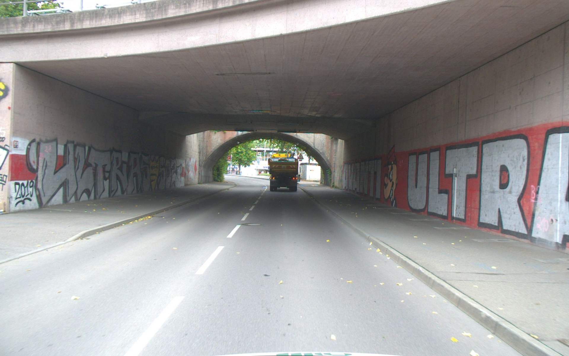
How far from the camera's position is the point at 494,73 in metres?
13.2

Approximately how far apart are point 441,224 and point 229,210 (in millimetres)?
9190

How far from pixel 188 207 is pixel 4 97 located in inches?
366

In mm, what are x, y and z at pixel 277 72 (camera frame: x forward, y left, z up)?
(15367, 384, 3134)

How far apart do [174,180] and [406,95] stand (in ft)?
75.7

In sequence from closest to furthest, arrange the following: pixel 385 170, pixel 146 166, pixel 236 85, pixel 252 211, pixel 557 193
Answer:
pixel 557 193
pixel 236 85
pixel 252 211
pixel 385 170
pixel 146 166

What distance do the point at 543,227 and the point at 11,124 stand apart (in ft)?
48.8

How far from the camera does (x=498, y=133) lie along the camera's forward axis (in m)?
12.7

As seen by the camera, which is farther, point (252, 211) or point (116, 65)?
point (252, 211)

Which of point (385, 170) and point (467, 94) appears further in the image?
point (385, 170)

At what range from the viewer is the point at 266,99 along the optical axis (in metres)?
21.5

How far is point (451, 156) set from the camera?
16.2 metres

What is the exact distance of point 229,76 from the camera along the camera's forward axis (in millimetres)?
16084

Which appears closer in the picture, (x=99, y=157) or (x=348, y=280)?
(x=348, y=280)

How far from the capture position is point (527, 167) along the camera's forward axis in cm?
1117

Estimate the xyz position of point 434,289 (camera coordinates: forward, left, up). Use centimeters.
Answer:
(675, -204, -154)

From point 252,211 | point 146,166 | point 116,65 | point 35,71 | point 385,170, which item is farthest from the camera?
point 146,166

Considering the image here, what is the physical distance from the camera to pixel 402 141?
74.0 feet

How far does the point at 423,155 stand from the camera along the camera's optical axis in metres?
19.3

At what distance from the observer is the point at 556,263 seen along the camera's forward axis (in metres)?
8.40

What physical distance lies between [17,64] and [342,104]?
43.6 ft

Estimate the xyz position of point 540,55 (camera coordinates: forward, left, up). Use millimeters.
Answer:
(10799, -5685, 2565)

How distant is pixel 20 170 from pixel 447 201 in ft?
46.1
